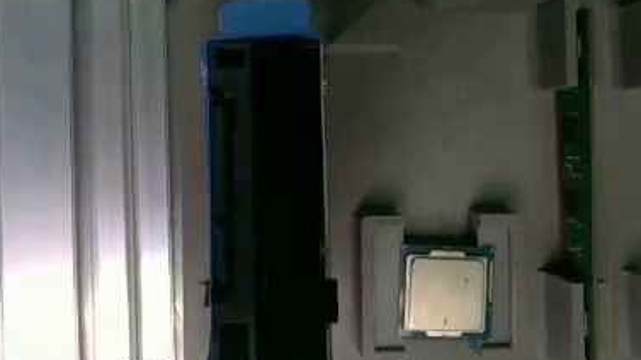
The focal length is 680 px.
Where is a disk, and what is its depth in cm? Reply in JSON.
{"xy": [266, 197], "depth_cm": 12.7}
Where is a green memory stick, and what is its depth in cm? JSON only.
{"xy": [573, 180], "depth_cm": 26.5}
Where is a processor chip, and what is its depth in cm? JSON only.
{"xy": [446, 294], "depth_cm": 26.4}
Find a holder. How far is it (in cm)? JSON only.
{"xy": [442, 112], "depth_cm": 27.9}
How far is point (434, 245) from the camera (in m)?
0.27
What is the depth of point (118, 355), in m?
0.28
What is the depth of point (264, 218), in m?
0.13
